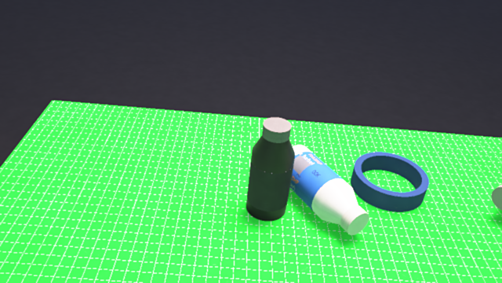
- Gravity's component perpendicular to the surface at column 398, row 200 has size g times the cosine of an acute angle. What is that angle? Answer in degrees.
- 89°.
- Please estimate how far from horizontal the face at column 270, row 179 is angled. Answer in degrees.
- 90°.
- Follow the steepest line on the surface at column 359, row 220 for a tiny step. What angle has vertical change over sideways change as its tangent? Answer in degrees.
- 89°.
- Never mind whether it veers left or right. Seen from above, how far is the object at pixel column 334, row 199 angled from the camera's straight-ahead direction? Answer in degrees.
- 34°.
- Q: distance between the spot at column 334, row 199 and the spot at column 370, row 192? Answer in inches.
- 3.0 inches.
